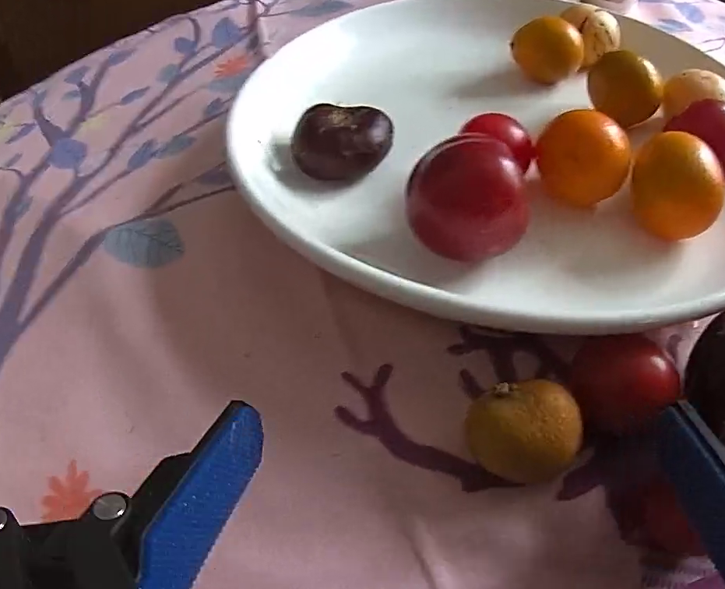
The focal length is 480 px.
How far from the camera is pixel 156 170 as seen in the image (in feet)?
0.763

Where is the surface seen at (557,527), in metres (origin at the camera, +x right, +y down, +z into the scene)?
(0.049, 0.063, 0.108)

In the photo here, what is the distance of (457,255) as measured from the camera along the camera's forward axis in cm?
14.4

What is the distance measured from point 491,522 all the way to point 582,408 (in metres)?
0.039

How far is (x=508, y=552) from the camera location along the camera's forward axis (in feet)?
0.350

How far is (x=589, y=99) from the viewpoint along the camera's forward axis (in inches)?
7.83

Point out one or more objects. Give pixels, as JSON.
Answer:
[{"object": "plate", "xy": [433, 273]}]

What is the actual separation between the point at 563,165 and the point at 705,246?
64 mm

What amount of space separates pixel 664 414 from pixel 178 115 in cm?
29.2

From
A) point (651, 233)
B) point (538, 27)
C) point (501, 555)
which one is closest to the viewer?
point (501, 555)

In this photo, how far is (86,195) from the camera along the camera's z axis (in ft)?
0.743

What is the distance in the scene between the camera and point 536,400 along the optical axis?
0.107 meters

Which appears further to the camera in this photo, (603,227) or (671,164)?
(603,227)

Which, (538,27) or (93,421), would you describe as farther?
(538,27)

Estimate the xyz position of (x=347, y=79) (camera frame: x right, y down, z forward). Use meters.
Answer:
(-0.011, -0.113, 0.238)

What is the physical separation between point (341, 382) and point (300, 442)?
22mm

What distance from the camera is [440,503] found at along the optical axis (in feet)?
0.387

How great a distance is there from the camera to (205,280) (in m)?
0.175
